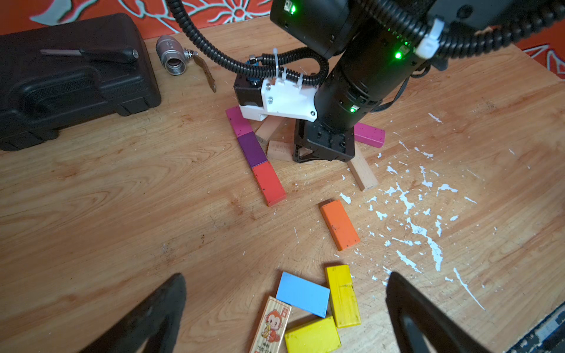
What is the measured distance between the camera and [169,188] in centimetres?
29.3

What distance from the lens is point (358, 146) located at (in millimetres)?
345

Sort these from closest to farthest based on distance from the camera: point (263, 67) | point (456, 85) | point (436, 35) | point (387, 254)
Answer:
1. point (436, 35)
2. point (263, 67)
3. point (387, 254)
4. point (456, 85)

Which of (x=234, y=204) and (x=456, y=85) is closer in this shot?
(x=234, y=204)

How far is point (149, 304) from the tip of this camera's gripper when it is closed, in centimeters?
5.5

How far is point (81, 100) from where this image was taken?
289mm

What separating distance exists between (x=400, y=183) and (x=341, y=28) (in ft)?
0.831

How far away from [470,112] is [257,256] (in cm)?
47.7

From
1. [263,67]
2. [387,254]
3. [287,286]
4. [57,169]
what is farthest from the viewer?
[57,169]

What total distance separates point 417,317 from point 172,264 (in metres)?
0.271

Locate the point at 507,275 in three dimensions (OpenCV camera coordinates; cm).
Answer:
(30.1, 13.4, 26.8)

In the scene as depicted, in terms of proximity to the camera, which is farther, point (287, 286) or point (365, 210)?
point (365, 210)

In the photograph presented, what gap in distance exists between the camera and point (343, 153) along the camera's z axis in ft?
0.742

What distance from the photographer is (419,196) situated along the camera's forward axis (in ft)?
1.016

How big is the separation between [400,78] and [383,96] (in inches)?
0.78

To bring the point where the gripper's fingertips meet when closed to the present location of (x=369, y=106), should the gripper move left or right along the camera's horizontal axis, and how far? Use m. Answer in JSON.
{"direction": "right", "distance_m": 0.079}

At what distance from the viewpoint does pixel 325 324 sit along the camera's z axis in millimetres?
225

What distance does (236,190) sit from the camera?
0.298 m

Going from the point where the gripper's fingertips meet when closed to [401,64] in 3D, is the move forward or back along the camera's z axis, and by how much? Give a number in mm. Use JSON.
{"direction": "forward", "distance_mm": 52}

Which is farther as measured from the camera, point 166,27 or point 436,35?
point 166,27

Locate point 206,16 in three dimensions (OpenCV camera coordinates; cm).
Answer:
(-18.2, -33.0, 45.1)

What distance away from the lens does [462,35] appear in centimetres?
12.8

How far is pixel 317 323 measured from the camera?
0.737 ft

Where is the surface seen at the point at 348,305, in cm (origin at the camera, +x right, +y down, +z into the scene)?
(7.3, 14.9, 23.3)

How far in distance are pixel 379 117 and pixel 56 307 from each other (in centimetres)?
52.2

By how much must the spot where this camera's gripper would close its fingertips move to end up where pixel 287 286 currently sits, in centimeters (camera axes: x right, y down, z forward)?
(0.2, 8.0, 14.1)

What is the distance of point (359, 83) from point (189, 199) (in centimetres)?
26.0
